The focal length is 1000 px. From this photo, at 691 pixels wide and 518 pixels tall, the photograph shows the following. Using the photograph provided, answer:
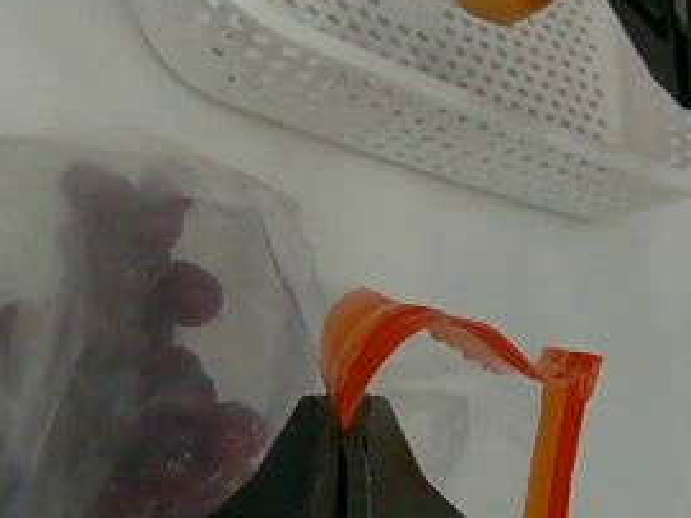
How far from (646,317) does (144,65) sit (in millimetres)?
294

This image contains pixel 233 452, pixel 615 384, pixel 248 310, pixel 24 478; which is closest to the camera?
pixel 24 478

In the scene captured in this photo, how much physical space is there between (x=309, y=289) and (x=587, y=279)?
0.572 ft

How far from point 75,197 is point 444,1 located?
251 millimetres

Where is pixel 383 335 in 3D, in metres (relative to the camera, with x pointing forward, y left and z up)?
(0.138, -0.005, -0.011)

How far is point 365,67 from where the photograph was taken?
37.0 centimetres

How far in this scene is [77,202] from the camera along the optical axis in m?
0.377

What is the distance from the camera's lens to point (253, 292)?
40.1cm

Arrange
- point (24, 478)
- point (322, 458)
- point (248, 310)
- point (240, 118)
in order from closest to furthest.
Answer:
point (322, 458) < point (24, 478) < point (248, 310) < point (240, 118)

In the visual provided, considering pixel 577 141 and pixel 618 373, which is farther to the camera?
pixel 618 373

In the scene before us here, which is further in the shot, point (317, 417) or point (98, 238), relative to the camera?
point (98, 238)

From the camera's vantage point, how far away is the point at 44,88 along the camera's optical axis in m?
0.391

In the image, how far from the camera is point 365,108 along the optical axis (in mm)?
412

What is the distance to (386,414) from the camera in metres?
0.134

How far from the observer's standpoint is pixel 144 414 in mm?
358

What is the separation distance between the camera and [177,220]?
394 mm

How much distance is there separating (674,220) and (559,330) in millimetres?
134

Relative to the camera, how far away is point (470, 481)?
42.4 cm

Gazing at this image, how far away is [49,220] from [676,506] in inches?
13.12

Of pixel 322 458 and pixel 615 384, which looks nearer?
pixel 322 458

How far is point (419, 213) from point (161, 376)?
0.162 metres

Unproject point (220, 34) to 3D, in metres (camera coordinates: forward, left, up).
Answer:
(0.378, 0.047, 0.084)

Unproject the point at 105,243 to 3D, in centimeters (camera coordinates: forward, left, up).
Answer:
(37.4, 9.0, 0.5)
